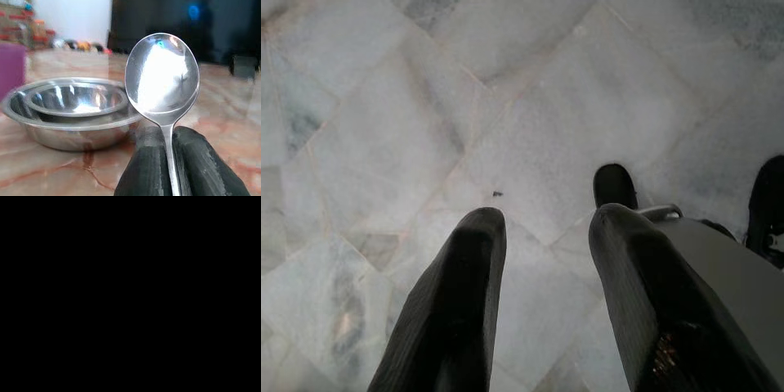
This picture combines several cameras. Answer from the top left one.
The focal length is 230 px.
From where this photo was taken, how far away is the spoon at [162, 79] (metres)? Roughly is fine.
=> 0.12 meters
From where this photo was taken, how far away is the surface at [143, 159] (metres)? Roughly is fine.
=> 0.07 meters
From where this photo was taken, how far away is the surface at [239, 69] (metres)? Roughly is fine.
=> 0.81 meters
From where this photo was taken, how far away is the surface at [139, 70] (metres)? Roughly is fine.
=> 0.13 meters
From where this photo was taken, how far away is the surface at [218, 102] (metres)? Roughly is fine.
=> 0.49 meters
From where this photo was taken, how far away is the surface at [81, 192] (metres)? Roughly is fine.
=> 0.20 meters
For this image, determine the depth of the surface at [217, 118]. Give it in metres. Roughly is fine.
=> 0.40 meters
